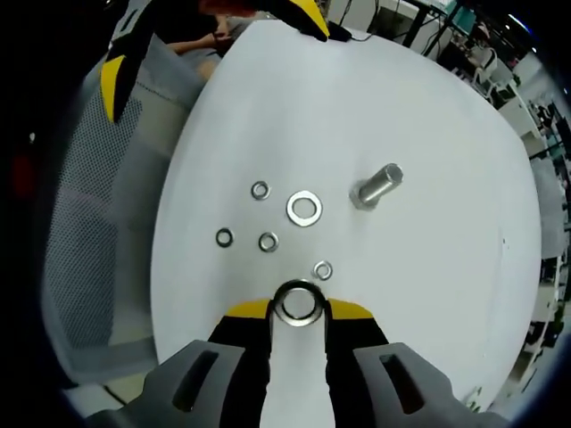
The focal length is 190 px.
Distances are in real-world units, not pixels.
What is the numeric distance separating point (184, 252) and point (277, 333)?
0.128 meters

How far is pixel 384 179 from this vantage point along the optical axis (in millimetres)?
131

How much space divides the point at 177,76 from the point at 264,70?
0.437 ft

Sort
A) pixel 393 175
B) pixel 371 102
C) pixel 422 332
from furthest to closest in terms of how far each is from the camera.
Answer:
pixel 371 102 > pixel 422 332 > pixel 393 175

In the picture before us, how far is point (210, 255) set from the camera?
0.581ft

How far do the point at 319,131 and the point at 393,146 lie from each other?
0.317ft

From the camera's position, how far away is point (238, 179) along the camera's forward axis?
0.191 m

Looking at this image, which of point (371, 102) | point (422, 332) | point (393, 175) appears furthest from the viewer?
point (371, 102)

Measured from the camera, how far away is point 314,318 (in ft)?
0.397

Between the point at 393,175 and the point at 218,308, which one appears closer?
the point at 393,175

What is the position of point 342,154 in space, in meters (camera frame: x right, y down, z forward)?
(0.056, -0.071, 0.199)

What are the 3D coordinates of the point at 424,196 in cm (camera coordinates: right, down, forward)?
(16.5, -2.7, 19.6)

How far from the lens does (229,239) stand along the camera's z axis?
180mm

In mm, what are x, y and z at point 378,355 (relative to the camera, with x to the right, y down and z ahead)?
(30, 48, 48)

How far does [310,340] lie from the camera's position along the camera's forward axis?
0.166 meters

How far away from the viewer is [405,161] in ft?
0.665

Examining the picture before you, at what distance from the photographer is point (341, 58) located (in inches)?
9.25

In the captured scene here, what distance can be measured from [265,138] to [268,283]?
0.508 feet

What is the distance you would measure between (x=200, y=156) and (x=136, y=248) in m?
0.141

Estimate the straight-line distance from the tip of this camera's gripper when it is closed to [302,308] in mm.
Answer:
54

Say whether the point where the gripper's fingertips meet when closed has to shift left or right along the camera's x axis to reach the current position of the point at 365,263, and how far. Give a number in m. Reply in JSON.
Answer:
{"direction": "right", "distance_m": 0.070}

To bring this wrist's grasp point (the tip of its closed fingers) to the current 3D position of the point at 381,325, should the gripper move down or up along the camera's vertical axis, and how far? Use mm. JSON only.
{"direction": "down", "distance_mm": 57}

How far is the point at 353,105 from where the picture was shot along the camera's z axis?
0.214 metres

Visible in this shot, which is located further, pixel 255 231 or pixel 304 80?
pixel 304 80

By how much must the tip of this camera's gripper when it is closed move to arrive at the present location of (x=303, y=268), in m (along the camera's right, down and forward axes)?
(0.007, -0.013, 0.053)

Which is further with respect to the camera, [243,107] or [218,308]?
[243,107]

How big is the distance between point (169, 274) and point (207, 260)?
0.177 feet
